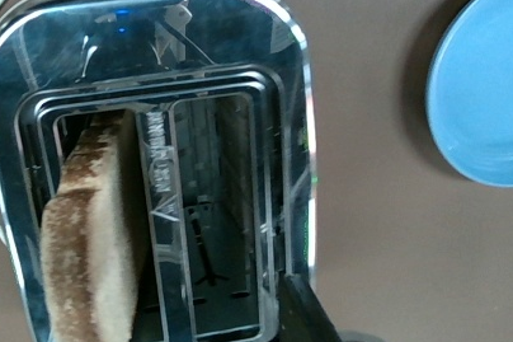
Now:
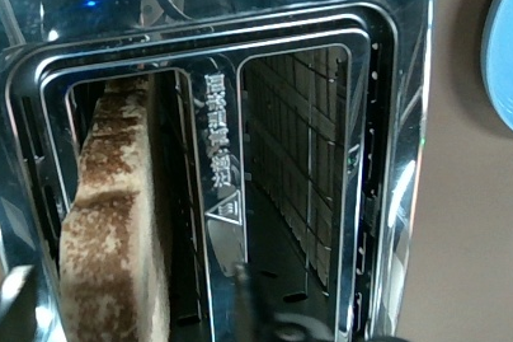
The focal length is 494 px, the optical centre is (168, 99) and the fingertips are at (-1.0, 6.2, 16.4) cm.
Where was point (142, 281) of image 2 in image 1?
[97, 246]
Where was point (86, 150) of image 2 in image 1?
[68, 162]
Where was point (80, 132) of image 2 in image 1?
[66, 151]
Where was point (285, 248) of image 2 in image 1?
[240, 259]
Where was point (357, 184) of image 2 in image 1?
[265, 195]
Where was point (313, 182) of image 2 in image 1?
[245, 197]
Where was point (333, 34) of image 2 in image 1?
[237, 86]
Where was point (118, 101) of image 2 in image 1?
[97, 131]
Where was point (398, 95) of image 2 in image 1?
[287, 129]
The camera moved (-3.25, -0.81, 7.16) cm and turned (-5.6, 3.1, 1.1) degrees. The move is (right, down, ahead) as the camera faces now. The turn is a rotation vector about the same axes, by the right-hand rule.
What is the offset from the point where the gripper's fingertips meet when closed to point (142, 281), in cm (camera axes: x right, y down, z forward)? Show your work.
Same point in image 1: (97, 246)
Lens distortion: small
With the camera's turn undone = (97, 246) rotated by (5.6, -3.1, -1.1) degrees = (74, 197)
Shift in y = 197 - 281 = -84 px
Pixels from centre = 197 - 99 = 98 px
Depth = (focal length * move down - pixels from centre * move ahead) / shift = (494 * (-0.81) - 98 * 7.16) / (-84) = (-400.14 - 701.68) / (-84) = -1101.82 / (-84) = 13.1 cm
Right of the camera = (x - centre x) * depth / focal length = (142 - 168) * 13.1 / 494 = -0.7 cm
Down from the camera = (y - centre y) * depth / focal length = (281 - 99) * 13.1 / 494 = 4.8 cm
From the fingertips = (right, down, depth) - fingertips = (-0.7, 4.8, 13.1) - (-1.0, 6.2, 16.4) = (0.3, -1.4, -3.3) cm
Between the fingers? maybe
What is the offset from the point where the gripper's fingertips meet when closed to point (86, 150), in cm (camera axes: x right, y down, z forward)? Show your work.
Same point in image 1: (68, 162)
Lens distortion: small
With the camera's turn undone = (68, 162) rotated by (5.6, -3.1, -1.1) degrees = (42, 116)
Shift in x = 42 - 86 = -44 px
Pixels from centre = 42 - 168 = -126 px
Depth = (focal length * move right - pixels from centre * move ahead) / shift = (494 * (-3.25) - (-126) * 7.16) / (-44) = (-1605.5 - (-902.16)) / (-44) = -703.34 / (-44) = 16.0 cm
Right of the camera = (x - centre x) * depth / focal length = (86 - 168) * 16.0 / 494 = -2.7 cm
Down from the camera = (y - centre y) * depth / focal length = (150 - 99) * 16.0 / 494 = 1.7 cm
From the fingertips = (right, down, depth) - fingertips = (-2.7, 1.7, 16.0) - (-1.0, 6.2, 16.4) = (-1.7, -4.5, -0.4) cm
Between the fingers? no
